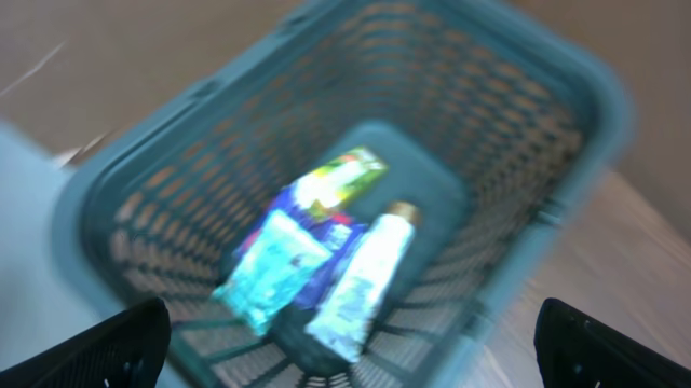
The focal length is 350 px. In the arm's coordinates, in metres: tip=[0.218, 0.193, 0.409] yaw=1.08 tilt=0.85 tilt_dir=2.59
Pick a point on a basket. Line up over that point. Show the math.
Basket: at (435, 80)
Where the gripper would land: (325, 334)
Error right in the picture ≈ 0.134 m
Error up in the picture ≈ 0.311 m
Picture right, in the arm's axes = (cos(yaw), sin(yaw)) = (cos(1.08), sin(1.08)) = (0.471, 0.882)
Picture up, in the arm's axes = (-sin(yaw), cos(yaw)) = (-0.882, 0.471)
Move = error right × picture right + error up × picture up = 0.134 × (0.471, 0.882) + 0.311 × (-0.882, 0.471) = (-0.211, 0.265) m
Goal = tip + move = (0.218, 0.193) + (-0.211, 0.265) = (0.007, 0.458) m
Length of the move = √((-0.211)² + 0.265²) = 0.339 m
Lined up before the move (within 0.02 m)? 0.339 ≥ 0.02, so no
